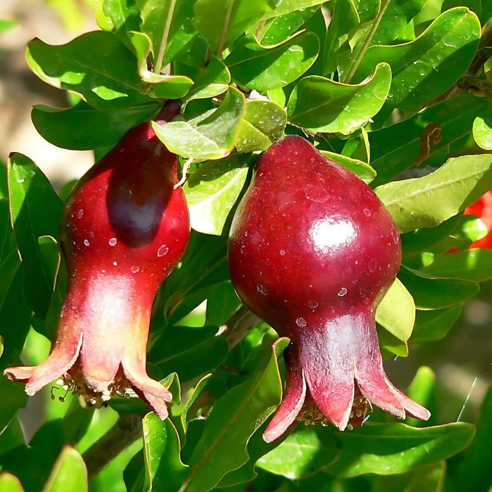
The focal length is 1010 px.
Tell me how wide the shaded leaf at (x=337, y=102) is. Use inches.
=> 0.4in.
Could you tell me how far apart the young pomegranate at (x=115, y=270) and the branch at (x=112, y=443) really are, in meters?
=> 0.088m.
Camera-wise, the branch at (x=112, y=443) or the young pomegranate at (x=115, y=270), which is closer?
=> The young pomegranate.
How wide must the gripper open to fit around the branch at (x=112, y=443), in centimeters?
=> 0.6cm.
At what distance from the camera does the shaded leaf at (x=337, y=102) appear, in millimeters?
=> 199mm.
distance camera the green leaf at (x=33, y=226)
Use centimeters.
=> 22.3cm.
